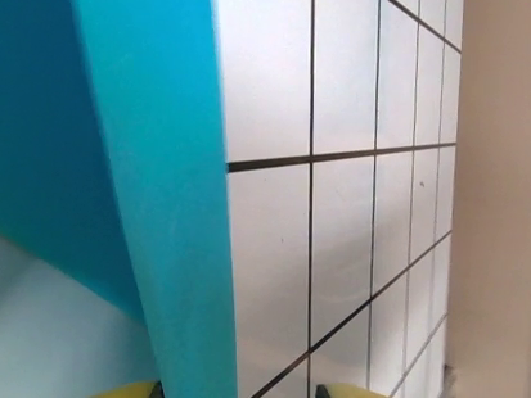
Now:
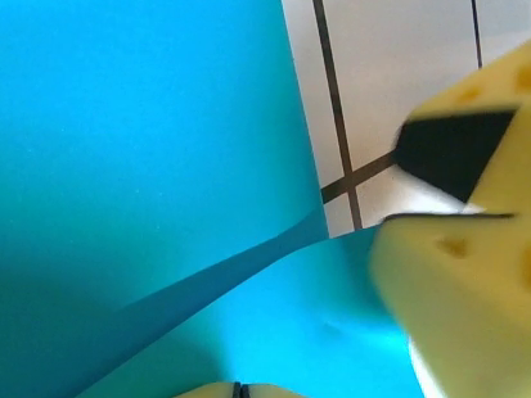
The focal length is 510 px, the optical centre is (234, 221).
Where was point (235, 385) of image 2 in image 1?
on the gripper
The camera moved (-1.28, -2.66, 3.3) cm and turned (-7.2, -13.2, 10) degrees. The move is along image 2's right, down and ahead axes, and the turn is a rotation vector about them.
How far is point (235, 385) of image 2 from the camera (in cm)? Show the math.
Match in image 1: it moves with the camera, so can't triangulate
Estimated depth ~ 8.7 cm
